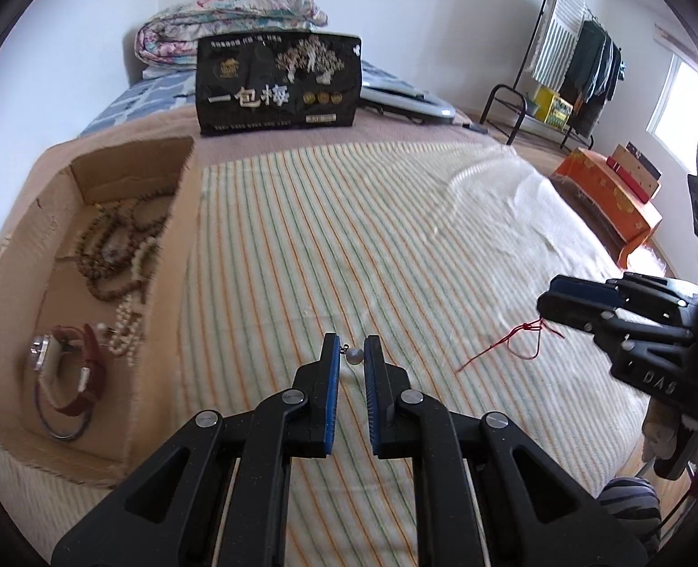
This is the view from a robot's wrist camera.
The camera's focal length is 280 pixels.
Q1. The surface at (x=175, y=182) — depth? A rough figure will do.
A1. 22 cm

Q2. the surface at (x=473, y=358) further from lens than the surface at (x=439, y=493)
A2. yes

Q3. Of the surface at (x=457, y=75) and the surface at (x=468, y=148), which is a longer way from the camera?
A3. the surface at (x=457, y=75)

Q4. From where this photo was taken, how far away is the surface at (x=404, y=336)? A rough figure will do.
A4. 18 cm

